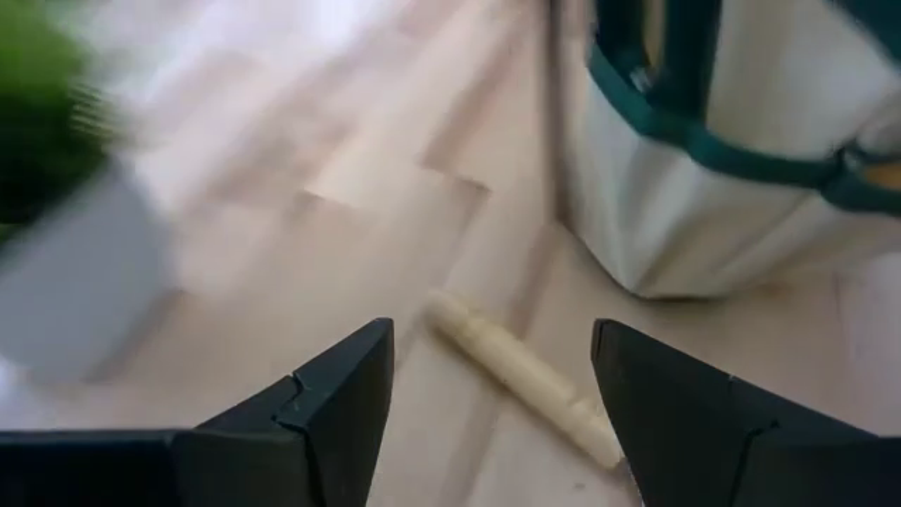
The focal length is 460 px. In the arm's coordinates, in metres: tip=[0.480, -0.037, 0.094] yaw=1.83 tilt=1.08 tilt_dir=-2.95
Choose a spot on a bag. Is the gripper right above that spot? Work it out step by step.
Bag: at (736, 175)
Spot straight below the gripper: (460, 446)
Error right in the image ≈ 0.073 m
Error up in the image ≈ 0.051 m
Image right, in the arm's axes = (cos(yaw), sin(yaw)) = (cos(1.83), sin(1.83)) = (-0.256, 0.967)
Image up, in the arm's axes = (-sin(yaw), cos(yaw)) = (-0.967, -0.256)
Move = error right · image right + error up · image up = 0.073 · (-0.256, 0.967) + 0.051 · (-0.967, -0.256) = (-0.068, 0.058) m
Goal = tip + move = (0.480, -0.037) + (-0.068, 0.058) = (0.412, 0.021) m
Distance to move = √((-0.068)² + 0.058²) = 0.089 m
Lined up (within 0.02 m)? 0.089 ≥ 0.02, so no
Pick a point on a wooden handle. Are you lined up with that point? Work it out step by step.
Wooden handle: at (542, 387)
Spot straight below the gripper: (460, 446)
Error right in the image ≈ 0.031 m
Error up in the image ≈ 0.021 m
Image right, in the arm's axes = (cos(yaw), sin(yaw)) = (cos(1.83), sin(1.83)) = (-0.256, 0.967)
Image up, in the arm's axes = (-sin(yaw), cos(yaw)) = (-0.967, -0.256)
Move = error right · image right + error up · image up = 0.031 · (-0.256, 0.967) + 0.021 · (-0.967, -0.256) = (-0.028, 0.025) m
Goal = tip + move = (0.480, -0.037) + (-0.028, 0.025) = (0.452, -0.012) m
Distance to move = √((-0.028)² + 0.025²) = 0.038 m
Lined up (within 0.02 m)? 0.038 ≥ 0.02, so no
